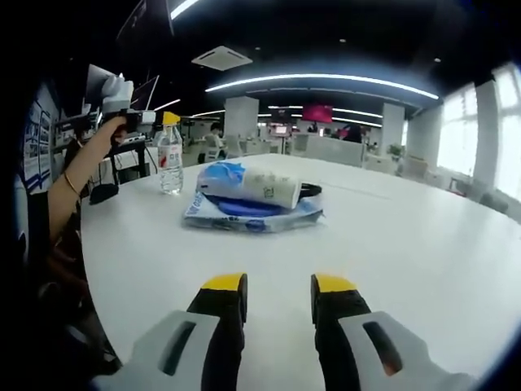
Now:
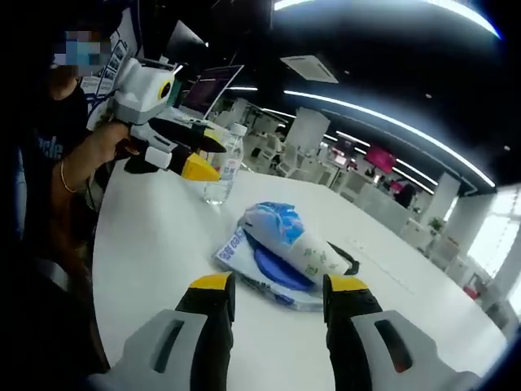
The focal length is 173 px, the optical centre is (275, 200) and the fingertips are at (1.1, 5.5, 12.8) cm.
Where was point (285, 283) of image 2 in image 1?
[252, 214]
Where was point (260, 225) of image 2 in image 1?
[213, 182]
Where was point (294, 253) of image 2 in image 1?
[247, 186]
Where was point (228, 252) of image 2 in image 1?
[194, 210]
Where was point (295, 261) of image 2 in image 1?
[252, 192]
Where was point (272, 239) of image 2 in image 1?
[227, 187]
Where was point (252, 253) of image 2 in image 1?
[216, 206]
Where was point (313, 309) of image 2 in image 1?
[288, 226]
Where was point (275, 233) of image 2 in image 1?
[227, 181]
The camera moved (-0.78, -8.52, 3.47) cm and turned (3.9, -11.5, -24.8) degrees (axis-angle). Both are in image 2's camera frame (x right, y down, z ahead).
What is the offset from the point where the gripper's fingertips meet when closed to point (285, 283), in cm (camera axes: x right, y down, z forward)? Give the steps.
In image 1: (252, 214)
Lens distortion: too large to triangulate
Depth by eye ~ 22.1 cm
Right of the camera ~ 1.3 cm
Down from the camera ~ 11.6 cm
Offset = (right, down, depth) - fingertips = (1.3, 11.6, 22.1) - (1.1, 5.5, 12.8) = (0.2, 6.1, 9.3) cm
Between the fingers? no
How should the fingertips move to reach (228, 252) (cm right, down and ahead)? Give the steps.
In image 1: (194, 210)
Lens distortion: too large to triangulate
Depth by eye ~ 23.1 cm
Right of the camera ~ -6.7 cm
Down from the camera ~ 7.5 cm
Offset = (right, down, depth) - fingertips = (-6.7, 7.5, 23.1) - (1.1, 5.5, 12.8) = (-7.8, 2.0, 10.3) cm
Between the fingers? no
